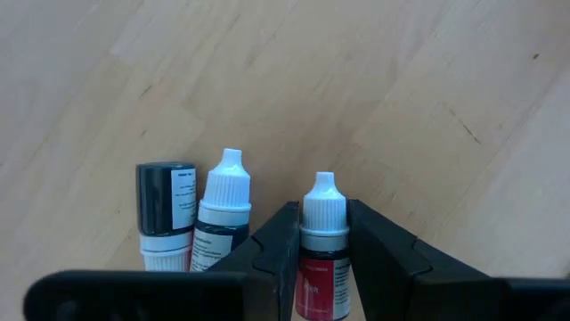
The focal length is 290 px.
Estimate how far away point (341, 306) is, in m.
0.09
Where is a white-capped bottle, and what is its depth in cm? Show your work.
Location: (223, 224)
Edge pixels: (199, 208), (248, 214)
Size in pixels = sqrt((248 - 199)^2 + (214 - 208)^2) = 49 px
True size: about 1.5 cm
Distance from the camera = focal length * true size / size in pixels = 290 * 1.5 / 49 = 8.9 cm
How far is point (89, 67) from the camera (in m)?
0.10
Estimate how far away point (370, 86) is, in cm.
10.0
